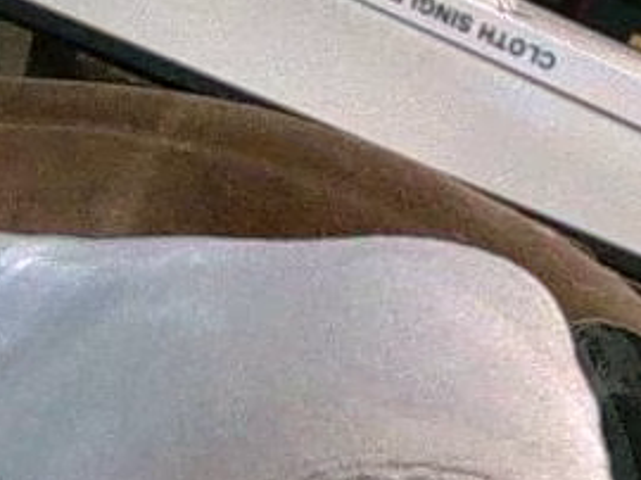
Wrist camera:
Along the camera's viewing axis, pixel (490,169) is 75 cm out.
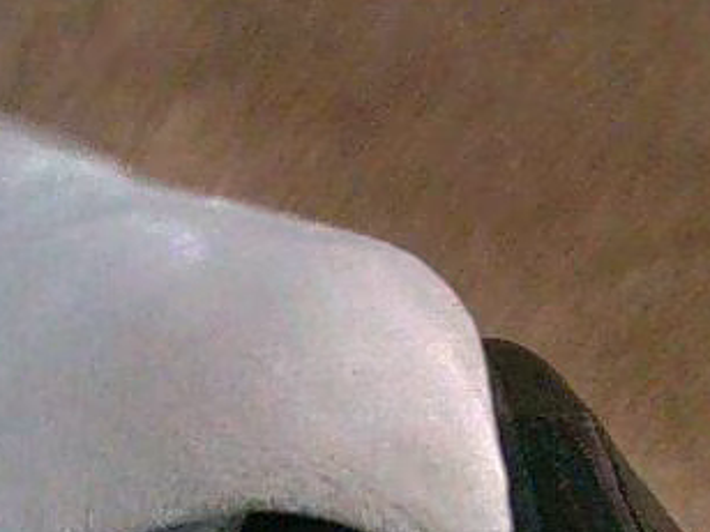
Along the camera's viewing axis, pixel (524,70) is 22 cm out.
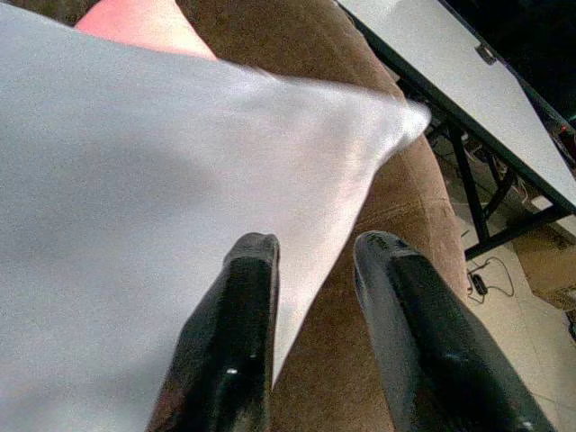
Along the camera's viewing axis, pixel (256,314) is 6 cm out.
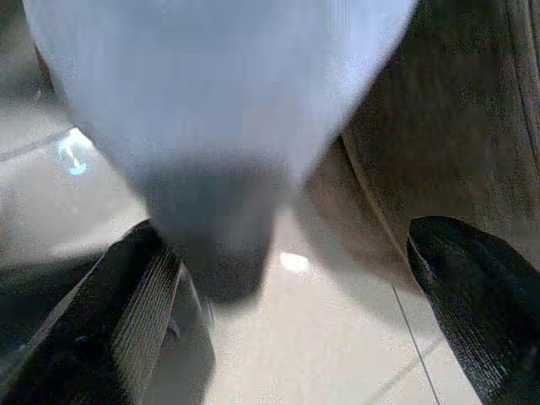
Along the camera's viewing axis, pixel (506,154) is 17 cm out.
